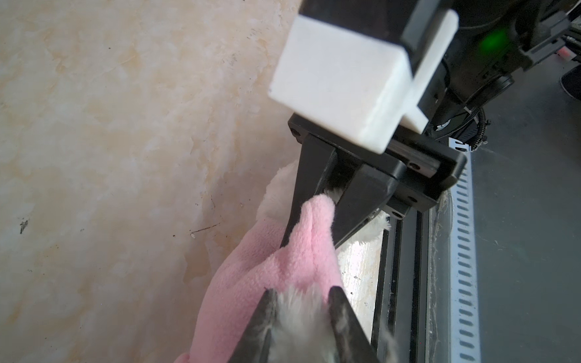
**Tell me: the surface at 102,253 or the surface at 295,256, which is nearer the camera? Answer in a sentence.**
The nearer one is the surface at 295,256.

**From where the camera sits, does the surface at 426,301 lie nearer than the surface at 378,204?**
No

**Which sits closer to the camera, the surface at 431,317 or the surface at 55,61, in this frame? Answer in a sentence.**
The surface at 431,317 is closest.

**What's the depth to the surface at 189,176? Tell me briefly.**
Somewhere near 11.8 inches.

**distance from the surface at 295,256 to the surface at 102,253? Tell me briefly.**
Somewhere around 10.5 inches.

